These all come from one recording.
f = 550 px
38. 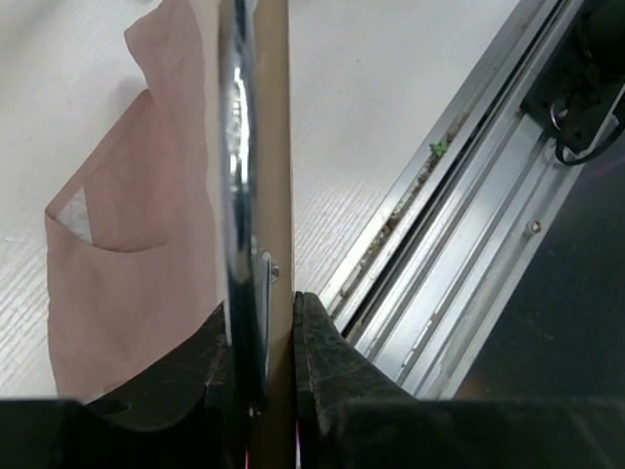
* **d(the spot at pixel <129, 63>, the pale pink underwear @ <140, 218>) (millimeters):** 106
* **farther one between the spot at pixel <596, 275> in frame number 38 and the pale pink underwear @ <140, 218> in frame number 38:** spot at pixel <596, 275> in frame number 38
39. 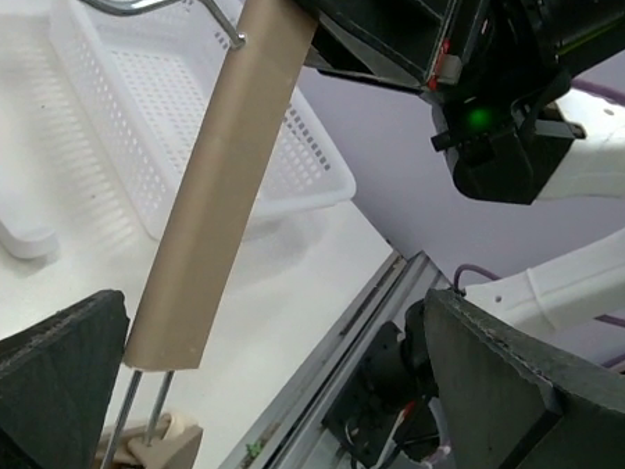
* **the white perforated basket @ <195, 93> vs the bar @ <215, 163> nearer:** bar
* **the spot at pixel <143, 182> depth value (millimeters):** 489
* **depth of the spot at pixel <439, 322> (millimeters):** 137
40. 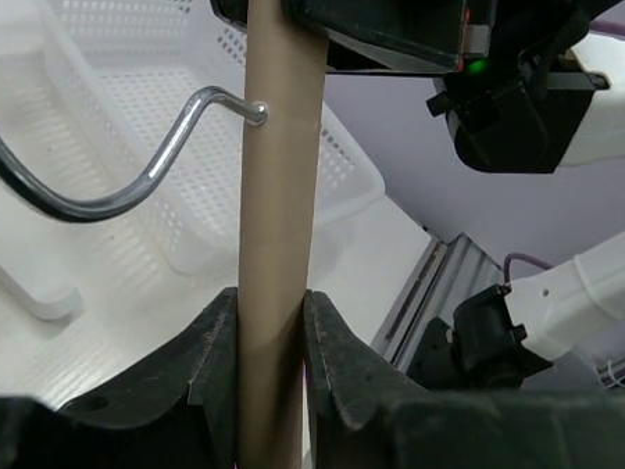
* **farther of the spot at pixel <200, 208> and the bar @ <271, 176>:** spot at pixel <200, 208>
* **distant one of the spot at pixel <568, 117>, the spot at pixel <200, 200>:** spot at pixel <200, 200>
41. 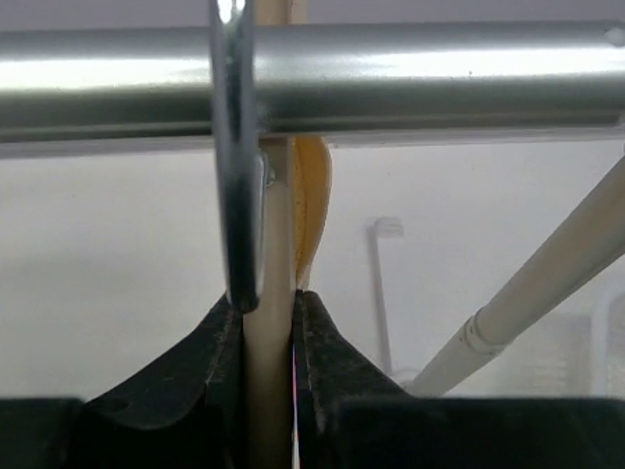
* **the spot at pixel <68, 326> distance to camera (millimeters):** 522
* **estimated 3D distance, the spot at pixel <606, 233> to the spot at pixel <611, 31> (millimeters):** 81
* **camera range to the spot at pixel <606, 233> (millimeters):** 163
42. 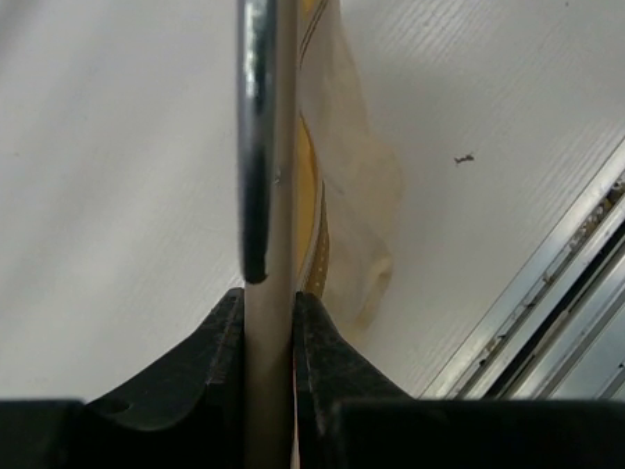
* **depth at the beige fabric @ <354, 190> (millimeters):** 361
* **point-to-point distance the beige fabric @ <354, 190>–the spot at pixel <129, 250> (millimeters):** 166
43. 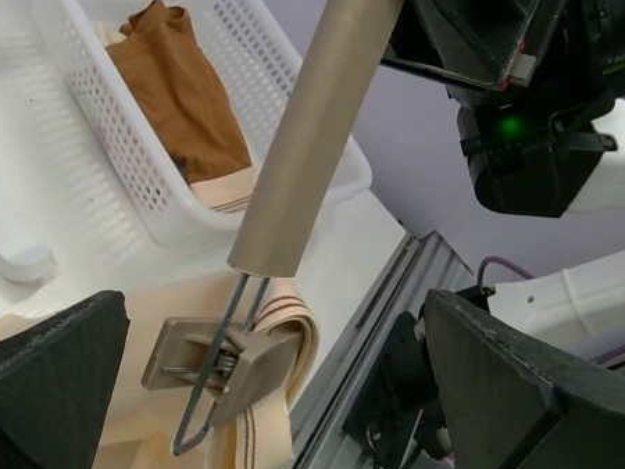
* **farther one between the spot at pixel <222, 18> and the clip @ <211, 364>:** spot at pixel <222, 18>
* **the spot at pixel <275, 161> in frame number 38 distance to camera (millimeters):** 116
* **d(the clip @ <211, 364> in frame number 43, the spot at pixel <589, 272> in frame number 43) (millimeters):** 408
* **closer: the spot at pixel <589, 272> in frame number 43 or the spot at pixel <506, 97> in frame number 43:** spot at pixel <506, 97> in frame number 43
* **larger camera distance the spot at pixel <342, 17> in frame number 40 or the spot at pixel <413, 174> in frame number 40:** spot at pixel <413, 174> in frame number 40
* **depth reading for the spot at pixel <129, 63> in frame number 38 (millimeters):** 359
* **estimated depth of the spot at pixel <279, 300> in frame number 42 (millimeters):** 119
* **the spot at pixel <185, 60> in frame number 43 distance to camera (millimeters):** 549
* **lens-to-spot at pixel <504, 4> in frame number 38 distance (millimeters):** 469
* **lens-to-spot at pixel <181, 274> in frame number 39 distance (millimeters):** 155
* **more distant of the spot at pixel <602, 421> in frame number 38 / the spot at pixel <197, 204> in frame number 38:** spot at pixel <197, 204> in frame number 38
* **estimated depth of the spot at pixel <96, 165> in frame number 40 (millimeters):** 527
